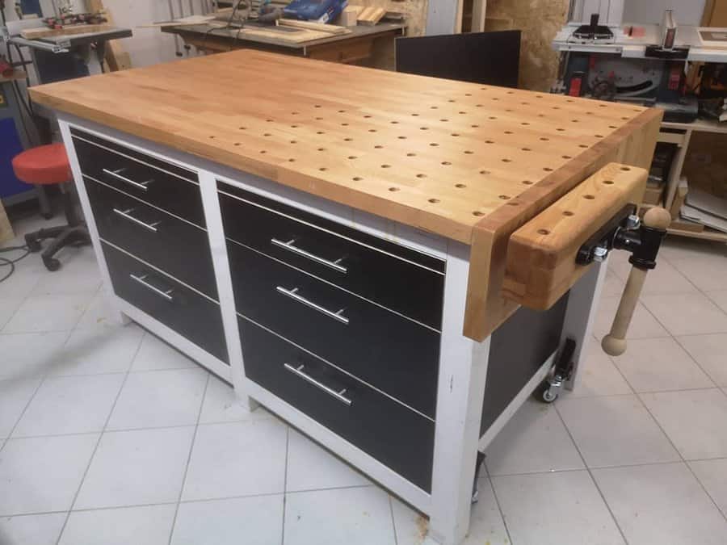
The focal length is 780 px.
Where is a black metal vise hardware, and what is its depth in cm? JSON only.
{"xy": [624, 241], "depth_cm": 166.8}
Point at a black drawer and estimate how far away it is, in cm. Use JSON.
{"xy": [337, 253], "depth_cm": 187.0}
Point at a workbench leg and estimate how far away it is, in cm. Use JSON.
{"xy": [224, 285], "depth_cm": 226.4}
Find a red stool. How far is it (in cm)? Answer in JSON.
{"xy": [48, 174], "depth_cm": 327.2}
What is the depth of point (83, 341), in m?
2.948
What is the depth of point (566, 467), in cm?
232.4
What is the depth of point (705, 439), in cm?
241.7
